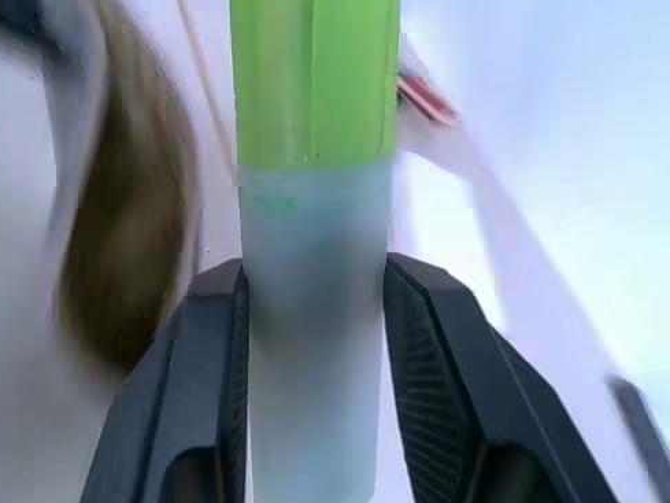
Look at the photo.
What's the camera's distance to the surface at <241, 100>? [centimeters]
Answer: 8.5 cm or so.
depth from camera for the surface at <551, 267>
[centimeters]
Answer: Looks like 58.5 cm.
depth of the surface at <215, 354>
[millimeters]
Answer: Roughly 66 mm from the viewpoint.
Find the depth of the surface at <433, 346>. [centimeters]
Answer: Its depth is about 7.2 cm.
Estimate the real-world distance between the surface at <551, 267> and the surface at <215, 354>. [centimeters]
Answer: It's about 57.1 cm.
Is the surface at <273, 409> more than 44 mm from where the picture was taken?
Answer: Yes
